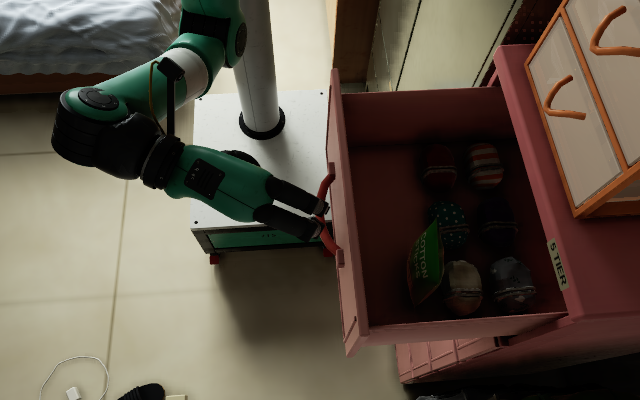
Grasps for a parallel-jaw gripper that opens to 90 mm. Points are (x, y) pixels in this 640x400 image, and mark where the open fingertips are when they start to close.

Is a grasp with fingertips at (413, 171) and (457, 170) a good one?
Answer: Yes

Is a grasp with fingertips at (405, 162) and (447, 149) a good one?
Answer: No

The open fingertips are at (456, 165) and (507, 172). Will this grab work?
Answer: Yes

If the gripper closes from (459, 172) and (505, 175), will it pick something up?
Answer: Yes

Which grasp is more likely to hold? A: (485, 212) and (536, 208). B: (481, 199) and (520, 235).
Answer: B

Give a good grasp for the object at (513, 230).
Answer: [[470, 227], [517, 220]]

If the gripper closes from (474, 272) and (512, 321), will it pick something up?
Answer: No

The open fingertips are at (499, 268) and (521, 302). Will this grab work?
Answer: No

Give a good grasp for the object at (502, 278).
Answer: [[482, 285], [536, 284]]

